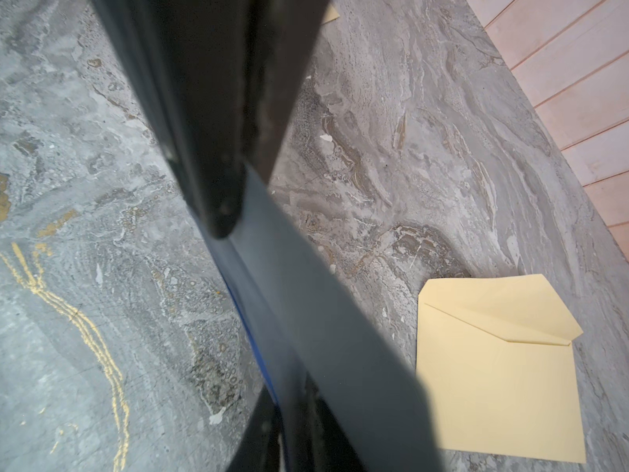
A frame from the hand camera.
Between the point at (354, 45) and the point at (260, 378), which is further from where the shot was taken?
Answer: The point at (354, 45)
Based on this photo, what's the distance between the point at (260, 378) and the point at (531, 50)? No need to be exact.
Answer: 22 in
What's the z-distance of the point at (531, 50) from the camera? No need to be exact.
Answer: 17 in
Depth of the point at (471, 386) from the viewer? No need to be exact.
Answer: 10 in
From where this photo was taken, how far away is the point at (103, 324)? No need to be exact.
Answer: 6 in
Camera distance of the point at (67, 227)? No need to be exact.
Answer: 6 in
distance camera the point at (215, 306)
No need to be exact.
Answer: 7 in
